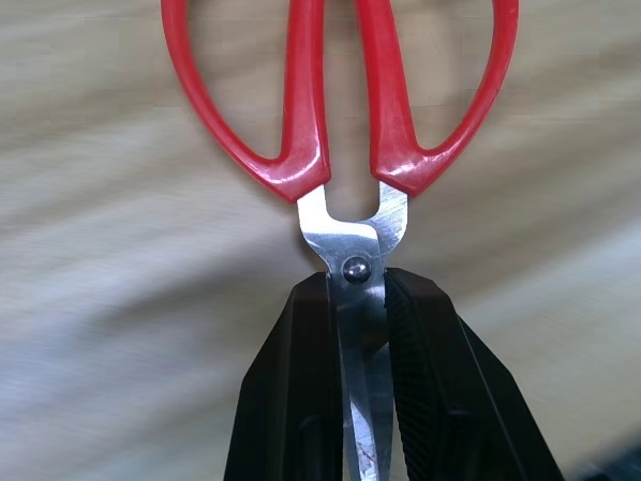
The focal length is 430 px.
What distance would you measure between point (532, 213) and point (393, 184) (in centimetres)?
4.4

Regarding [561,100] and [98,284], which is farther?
[561,100]

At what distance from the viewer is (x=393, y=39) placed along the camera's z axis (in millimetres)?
100

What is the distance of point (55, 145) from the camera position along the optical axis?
9.8 cm

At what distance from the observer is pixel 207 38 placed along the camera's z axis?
0.105 m

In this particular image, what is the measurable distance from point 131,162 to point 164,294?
0.032 meters

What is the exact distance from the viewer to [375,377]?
95mm

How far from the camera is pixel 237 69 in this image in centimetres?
10.5

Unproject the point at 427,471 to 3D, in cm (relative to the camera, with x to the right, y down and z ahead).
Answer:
(1.7, 3.7, 6.7)

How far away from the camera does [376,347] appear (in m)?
0.096

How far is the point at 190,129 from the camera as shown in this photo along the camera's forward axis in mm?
103

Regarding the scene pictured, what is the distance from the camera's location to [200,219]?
101 mm

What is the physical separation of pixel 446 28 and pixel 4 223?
121mm

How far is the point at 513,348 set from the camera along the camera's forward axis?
0.110 meters

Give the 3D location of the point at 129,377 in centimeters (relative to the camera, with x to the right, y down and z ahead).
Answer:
(-4.4, 3.2, 9.6)

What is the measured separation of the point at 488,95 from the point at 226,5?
0.069 meters

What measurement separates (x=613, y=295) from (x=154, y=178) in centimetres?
12.7

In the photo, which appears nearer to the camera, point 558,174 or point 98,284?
point 98,284

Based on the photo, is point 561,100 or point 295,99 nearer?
point 295,99

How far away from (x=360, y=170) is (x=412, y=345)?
0.050 m

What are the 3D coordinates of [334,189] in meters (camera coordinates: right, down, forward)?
(0.004, -0.013, 0.106)
